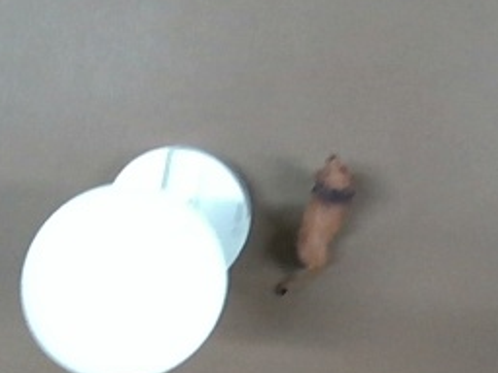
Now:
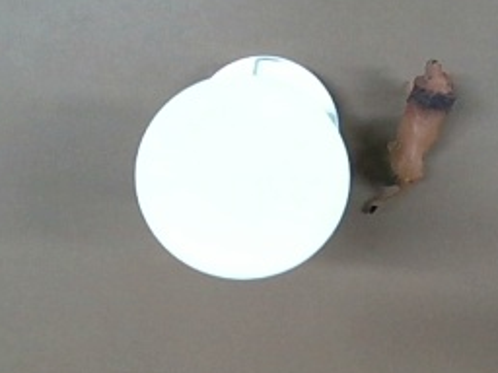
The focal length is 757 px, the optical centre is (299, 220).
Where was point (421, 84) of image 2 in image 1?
[321, 178]
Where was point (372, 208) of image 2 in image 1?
[283, 291]
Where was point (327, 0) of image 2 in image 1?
[240, 93]
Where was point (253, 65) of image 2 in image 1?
[166, 155]
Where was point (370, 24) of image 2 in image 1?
[280, 116]
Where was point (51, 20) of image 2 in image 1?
out of view
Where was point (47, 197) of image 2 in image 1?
out of view
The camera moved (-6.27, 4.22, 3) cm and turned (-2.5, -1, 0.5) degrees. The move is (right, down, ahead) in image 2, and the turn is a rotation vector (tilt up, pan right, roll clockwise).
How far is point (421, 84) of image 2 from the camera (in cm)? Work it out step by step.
Same point in image 1: (321, 178)
Lens distortion: small
With the camera's turn undone = (321, 178) rotated by (2.5, 1, -0.5) degrees = (334, 144)
Disparity in x = 334 - 421 = -87 px
Pixels from centre = 334 - 299 = 35 px
Depth = (focal length × move right - pixels from centre × move ahead) / disparity = (757 × (-6.27) - 35 × 3) / (-87) = (-4746.39 - 105) / (-87) = -4851.39 / (-87) = 55.8 cm
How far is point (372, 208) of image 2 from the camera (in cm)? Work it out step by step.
Same point in image 1: (283, 291)
Lens distortion: small
With the camera's turn undone = (283, 291) rotated by (2.5, 1, -0.5) degrees = (297, 258)
Disparity in x = 297 - 372 = -75 px
Pixels from centre = 297 - 299 = -2 px
Depth = (focal length × move right - pixels from centre × move ahead) / disparity = (757 × (-6.27) - (-2) × 3) / (-75) = (-4746.39 - (-6)) / (-75) = -4740.39 / (-75) = 63.2 cm
